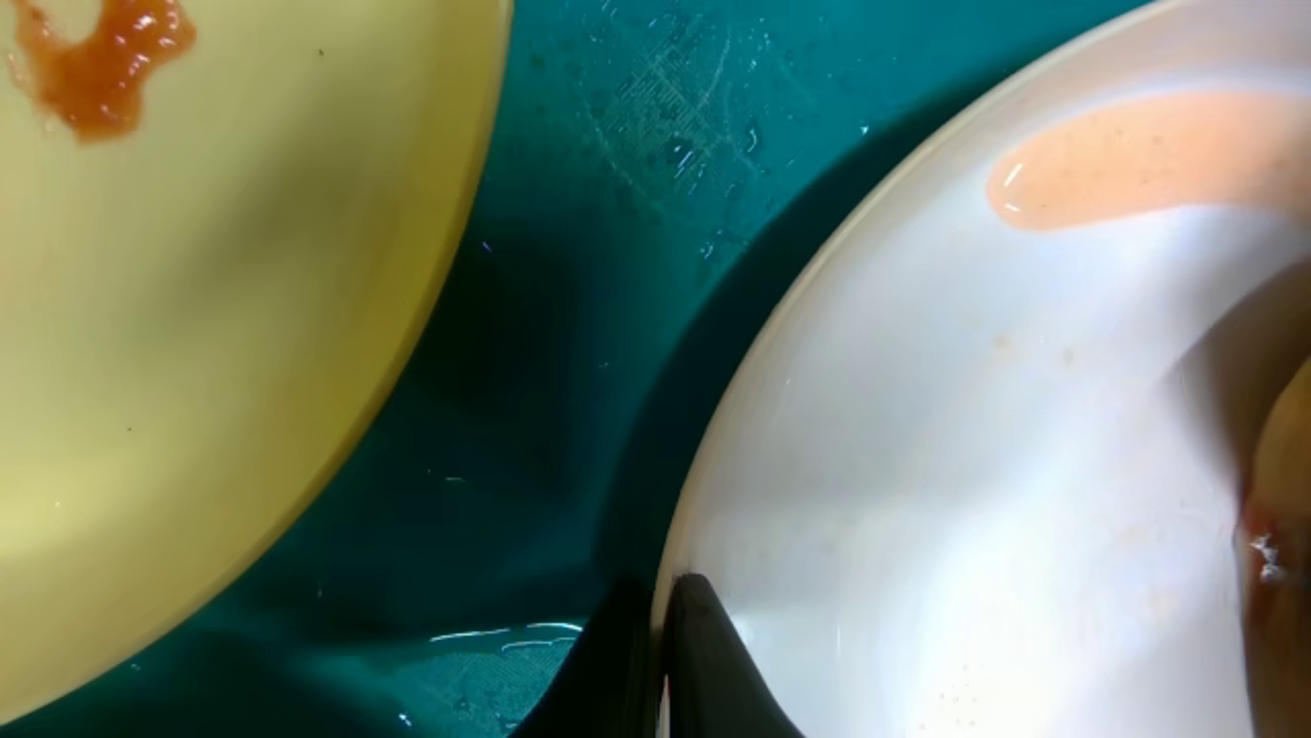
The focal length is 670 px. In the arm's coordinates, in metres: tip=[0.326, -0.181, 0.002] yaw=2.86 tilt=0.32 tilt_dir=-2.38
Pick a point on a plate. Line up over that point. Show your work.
Plate: pixel (957, 513)
Going straight down, the gripper lands at: (649, 596)
Offset right in the picture: about 0.049 m
Offset up in the picture: about 0.010 m
Picture right, in the arm's axes = (cos(yaw), sin(yaw)) = (cos(2.86), sin(2.86)) = (-0.961, 0.278)
Picture up, in the arm's axes = (-sin(yaw), cos(yaw)) = (-0.278, -0.961)
Move = offset right * picture right + offset up * picture up = 0.049 * (-0.961, 0.278) + 0.010 * (-0.278, -0.961) = (-0.050, 0.004) m
Goal = tip + move = (0.326, -0.181) + (-0.050, 0.004) = (0.276, -0.177) m
Length of the move = sqrt((-0.050)^2 + 0.004^2) = 0.050 m
Lined up to begin with (within 0.02 m)? 0.050 >= 0.02, so no
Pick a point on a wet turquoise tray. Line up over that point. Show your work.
Wet turquoise tray: pixel (707, 121)
Going straight down, the gripper lands at: (649, 596)
Offset right in the picture: about 0.007 m
Offset up in the picture: about 0.068 m
Picture right, in the arm's axes = (cos(yaw), sin(yaw)) = (cos(2.86), sin(2.86)) = (-0.961, 0.278)
Picture up, in the arm's axes = (-sin(yaw), cos(yaw)) = (-0.278, -0.961)
Move = offset right * picture right + offset up * picture up = 0.007 * (-0.961, 0.278) + 0.068 * (-0.278, -0.961) = (-0.026, -0.063) m
Goal = tip + move = (0.326, -0.181) + (-0.026, -0.063) = (0.300, -0.244) m
Length of the move = sqrt((-0.026)^2 + (-0.063)^2) = 0.068 m
Lined up to begin with (within 0.02 m)? 0.068 >= 0.02, so no
